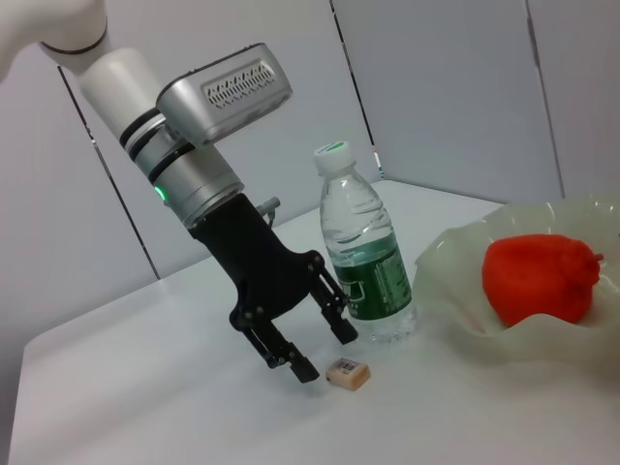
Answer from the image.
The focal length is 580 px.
What's the end-to-end length of the bottle? -> 17.8 centimetres
Tell me if the white cap at (334,157) would slide into a 1 centimetre opening without touching the sides. Yes or no? -> No
For the bottle, is its width over 2 centimetres? Yes or no? -> Yes
Width across the eraser, please. -> 2.2 centimetres
Please compute the straight-line distance between the white cap at (334,157) and the bottle at (356,223). -> 5.6 centimetres
Work out how long the eraser is. -> 3.2 centimetres
